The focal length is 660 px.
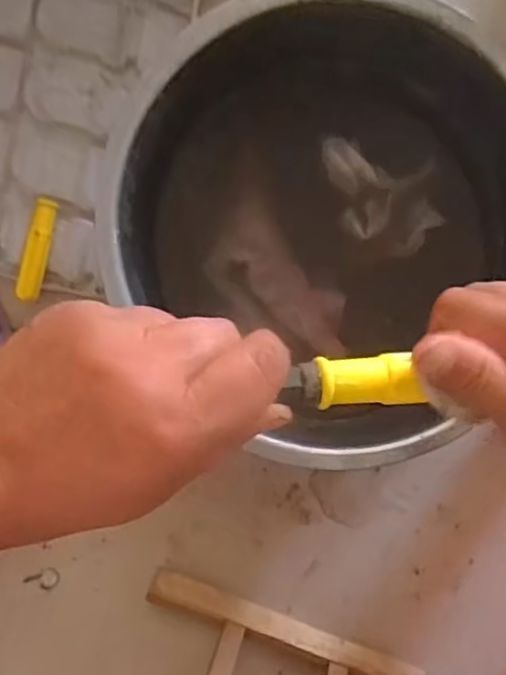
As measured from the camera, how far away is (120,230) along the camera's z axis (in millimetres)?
552

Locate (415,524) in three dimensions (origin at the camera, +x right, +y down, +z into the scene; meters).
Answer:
(0.172, 0.199, 0.675)

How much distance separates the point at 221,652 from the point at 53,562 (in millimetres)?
201

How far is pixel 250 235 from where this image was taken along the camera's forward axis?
2.080 ft

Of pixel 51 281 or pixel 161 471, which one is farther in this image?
pixel 51 281

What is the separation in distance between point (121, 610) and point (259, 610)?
0.145m

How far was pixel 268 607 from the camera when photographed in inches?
26.48

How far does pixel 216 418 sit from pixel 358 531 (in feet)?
1.698

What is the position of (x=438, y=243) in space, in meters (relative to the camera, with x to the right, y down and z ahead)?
(0.215, -0.107, 0.763)

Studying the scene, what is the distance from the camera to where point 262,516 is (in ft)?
2.228

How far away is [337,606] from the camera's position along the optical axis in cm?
67.8

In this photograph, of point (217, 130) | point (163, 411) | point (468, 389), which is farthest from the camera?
point (217, 130)

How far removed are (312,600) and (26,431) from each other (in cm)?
54.9

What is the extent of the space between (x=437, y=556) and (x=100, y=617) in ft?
1.192

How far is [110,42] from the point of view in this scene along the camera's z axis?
26.70 inches

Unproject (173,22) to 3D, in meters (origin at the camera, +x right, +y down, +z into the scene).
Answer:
(-0.073, -0.299, 0.677)

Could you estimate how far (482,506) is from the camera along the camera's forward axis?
66.7 centimetres

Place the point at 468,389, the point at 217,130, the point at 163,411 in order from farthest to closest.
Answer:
1. the point at 217,130
2. the point at 468,389
3. the point at 163,411

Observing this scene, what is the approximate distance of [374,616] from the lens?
677 millimetres

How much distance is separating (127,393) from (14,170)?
531 millimetres

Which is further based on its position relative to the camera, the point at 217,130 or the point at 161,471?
the point at 217,130

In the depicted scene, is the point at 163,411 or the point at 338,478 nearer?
the point at 163,411

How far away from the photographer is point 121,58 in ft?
2.222
